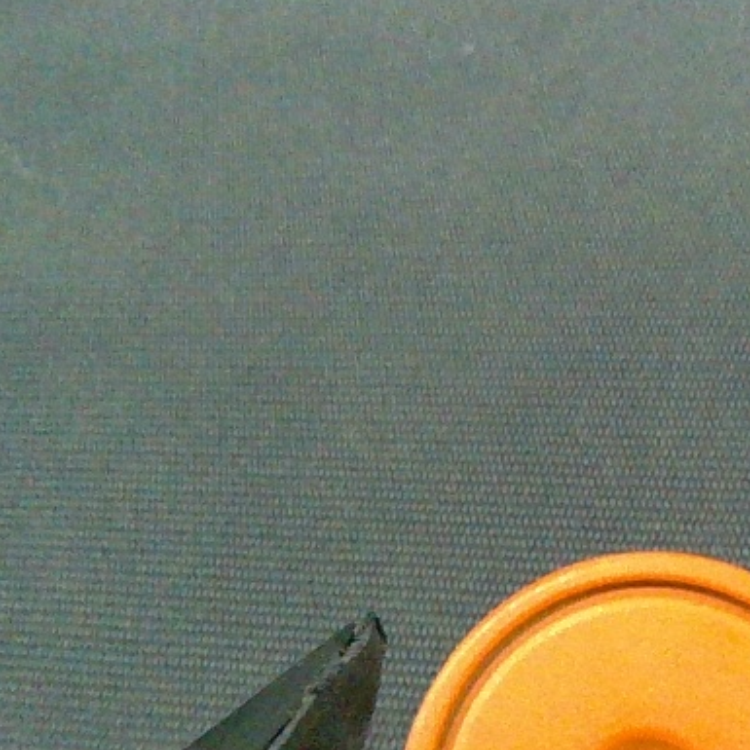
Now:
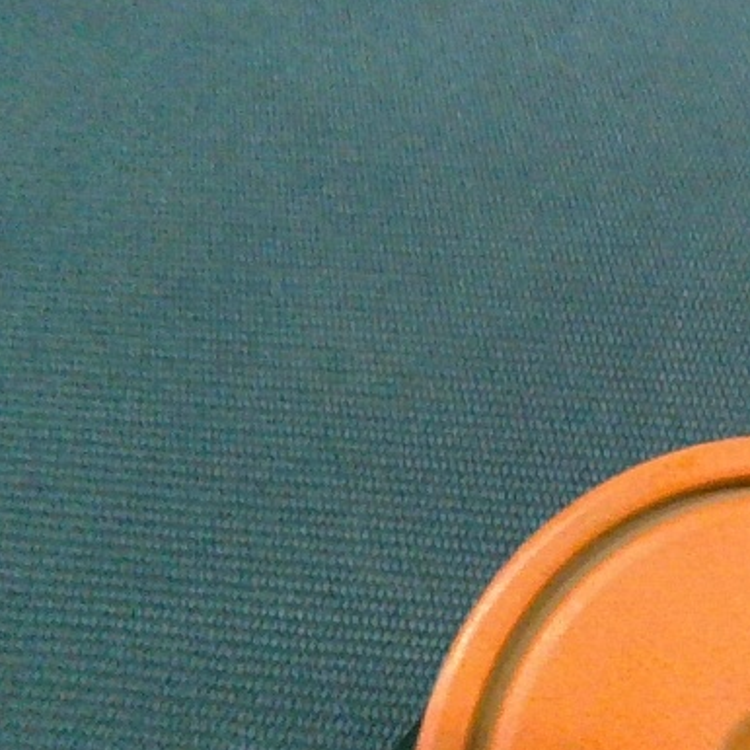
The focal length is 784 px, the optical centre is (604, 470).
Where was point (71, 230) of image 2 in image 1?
[157, 331]
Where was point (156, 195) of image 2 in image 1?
[226, 296]
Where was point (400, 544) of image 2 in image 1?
[439, 588]
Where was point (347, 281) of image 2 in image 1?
[388, 362]
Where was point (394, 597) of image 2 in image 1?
[435, 633]
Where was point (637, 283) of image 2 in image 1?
[636, 351]
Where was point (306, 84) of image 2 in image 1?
[347, 189]
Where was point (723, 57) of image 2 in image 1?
[709, 140]
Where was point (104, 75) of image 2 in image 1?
[179, 193]
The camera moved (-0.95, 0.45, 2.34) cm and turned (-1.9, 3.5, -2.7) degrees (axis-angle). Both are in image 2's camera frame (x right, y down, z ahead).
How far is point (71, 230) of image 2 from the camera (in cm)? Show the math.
Match in image 1: (157, 331)
Lens distortion: small
With the camera's turn undone = (157, 331) rotated by (1.9, -3.5, 2.7) degrees = (96, 275)
Parallax in y = 275 − 230 = 45 px
Pixels from centre = 275 − 470 = -195 px
Depth = (focal length × move down − pixels from centre × move ahead) ÷ parallax = (784 × 0.45 − (-195) × 2.34) ÷ 45 = (352.8 − (-456.3)) ÷ 45 = 809.1 ÷ 45 = 18.0 cm
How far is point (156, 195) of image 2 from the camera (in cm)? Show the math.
Match in image 1: (226, 296)
Lens distortion: small
With the camera's turn undone = (226, 296) rotated by (1.9, -3.5, 2.7) degrees = (171, 243)
Parallax in y = 243 − 195 = 48 px
Pixels from centre = 243 − 470 = -227 px
Depth = (focal length × move down − pixels from centre × move ahead) ÷ parallax = (784 × 0.45 − (-227) × 2.34) ÷ 48 = (352.8 − (-531.18)) ÷ 48 = 883.98 ÷ 48 = 18.4 cm
